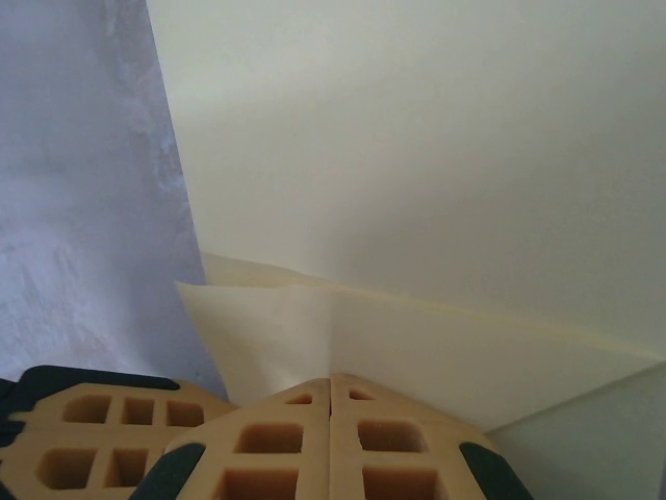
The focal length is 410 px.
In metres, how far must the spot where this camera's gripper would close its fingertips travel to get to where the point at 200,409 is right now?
0.046

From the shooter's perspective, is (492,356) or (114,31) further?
(114,31)

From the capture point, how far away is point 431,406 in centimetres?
7.8

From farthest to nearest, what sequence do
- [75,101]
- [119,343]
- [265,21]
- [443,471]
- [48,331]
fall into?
[48,331] → [119,343] → [75,101] → [265,21] → [443,471]

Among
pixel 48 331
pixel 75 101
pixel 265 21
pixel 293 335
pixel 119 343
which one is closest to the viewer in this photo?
pixel 265 21

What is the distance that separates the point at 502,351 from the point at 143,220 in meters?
0.115

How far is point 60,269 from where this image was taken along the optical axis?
20.8cm

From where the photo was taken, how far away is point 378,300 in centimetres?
7.9

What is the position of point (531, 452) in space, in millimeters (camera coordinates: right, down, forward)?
(33, 34, 67)

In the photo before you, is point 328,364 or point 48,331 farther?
point 48,331

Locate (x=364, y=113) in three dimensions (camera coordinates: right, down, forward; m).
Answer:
(0.006, -0.023, 0.070)

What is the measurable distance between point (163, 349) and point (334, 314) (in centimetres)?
9.3

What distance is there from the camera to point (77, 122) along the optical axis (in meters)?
0.145

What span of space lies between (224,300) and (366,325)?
0.158ft

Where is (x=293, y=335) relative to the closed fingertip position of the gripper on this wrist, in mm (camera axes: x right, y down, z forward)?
(-9, -13, 4)

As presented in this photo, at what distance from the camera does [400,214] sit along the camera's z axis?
71mm

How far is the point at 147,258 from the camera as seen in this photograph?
14.0 centimetres

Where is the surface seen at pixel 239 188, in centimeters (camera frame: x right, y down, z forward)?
(-2.1, -1.4, 9.7)

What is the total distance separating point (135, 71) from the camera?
11.2 centimetres

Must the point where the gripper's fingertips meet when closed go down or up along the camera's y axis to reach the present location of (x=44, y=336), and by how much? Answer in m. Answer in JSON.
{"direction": "down", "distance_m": 0.027}

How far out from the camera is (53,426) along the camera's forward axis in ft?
0.308

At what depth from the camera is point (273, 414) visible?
0.073m

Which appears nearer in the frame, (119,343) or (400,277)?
(400,277)

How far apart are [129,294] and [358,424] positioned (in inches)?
4.78

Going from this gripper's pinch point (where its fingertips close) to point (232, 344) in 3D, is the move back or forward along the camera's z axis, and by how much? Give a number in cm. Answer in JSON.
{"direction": "forward", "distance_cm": 2.4}

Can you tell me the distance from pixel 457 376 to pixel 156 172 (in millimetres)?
98
